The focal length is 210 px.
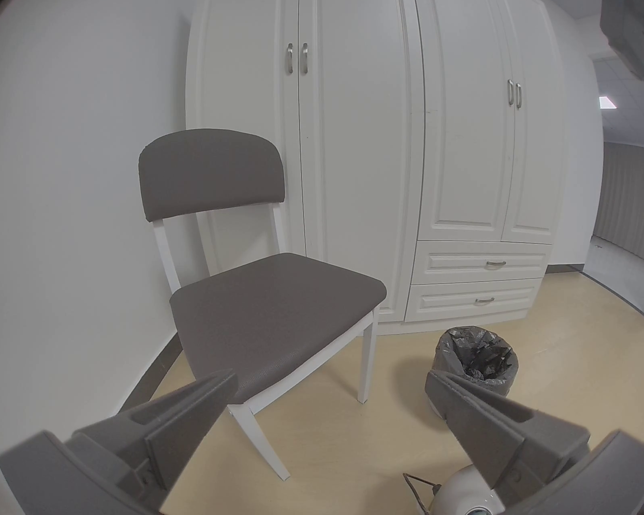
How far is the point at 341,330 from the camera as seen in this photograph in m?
0.32

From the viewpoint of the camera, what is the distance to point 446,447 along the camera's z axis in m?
0.39

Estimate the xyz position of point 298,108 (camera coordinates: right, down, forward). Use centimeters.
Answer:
(-7.4, -46.5, 57.1)

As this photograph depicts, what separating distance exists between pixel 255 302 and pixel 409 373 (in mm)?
636

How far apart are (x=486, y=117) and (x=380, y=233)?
23.35 inches

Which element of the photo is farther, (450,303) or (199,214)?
(450,303)

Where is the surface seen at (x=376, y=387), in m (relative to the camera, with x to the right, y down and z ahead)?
(0.190, 0.450, 0.631)

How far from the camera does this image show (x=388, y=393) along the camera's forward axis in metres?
0.60

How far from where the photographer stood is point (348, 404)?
0.58 meters

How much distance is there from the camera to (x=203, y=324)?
0.32m

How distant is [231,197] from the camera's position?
0.51 meters

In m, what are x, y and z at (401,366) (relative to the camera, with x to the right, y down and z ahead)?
(0.307, 0.417, 0.707)

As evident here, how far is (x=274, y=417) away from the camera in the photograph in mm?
537

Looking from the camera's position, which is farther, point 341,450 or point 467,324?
point 467,324

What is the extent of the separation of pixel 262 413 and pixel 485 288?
1022 mm

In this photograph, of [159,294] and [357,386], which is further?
[159,294]

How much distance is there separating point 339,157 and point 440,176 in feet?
1.15

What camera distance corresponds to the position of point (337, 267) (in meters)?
0.53

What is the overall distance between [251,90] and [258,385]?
77.7cm

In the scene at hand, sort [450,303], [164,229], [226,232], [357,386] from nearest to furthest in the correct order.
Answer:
[164,229]
[357,386]
[226,232]
[450,303]

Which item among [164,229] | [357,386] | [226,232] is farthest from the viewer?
[226,232]

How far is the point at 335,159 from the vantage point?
2.054 ft

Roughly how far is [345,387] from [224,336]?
0.53 metres
